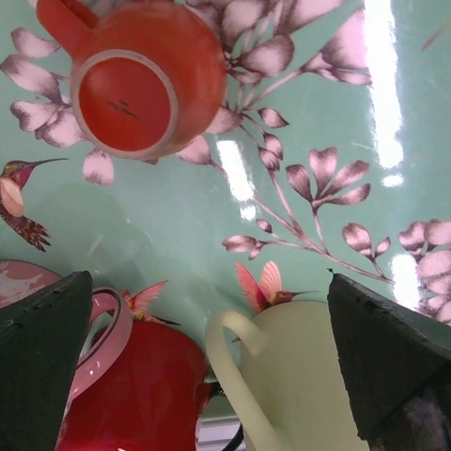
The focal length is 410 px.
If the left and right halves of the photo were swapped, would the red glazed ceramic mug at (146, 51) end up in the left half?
no
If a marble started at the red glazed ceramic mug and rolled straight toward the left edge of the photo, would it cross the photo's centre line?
no
